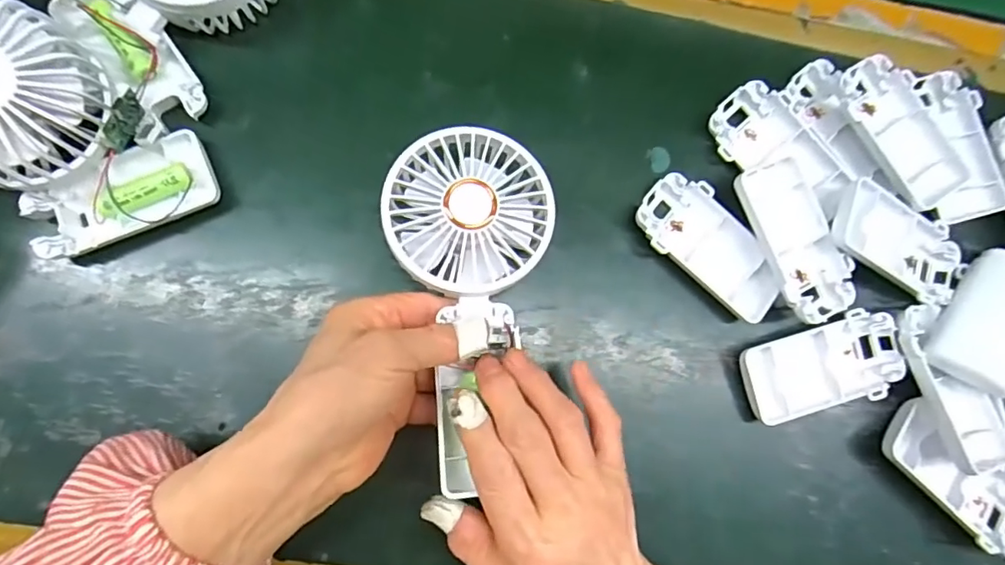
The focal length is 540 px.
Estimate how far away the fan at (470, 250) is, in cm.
27.1
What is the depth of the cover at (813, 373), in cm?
31.5
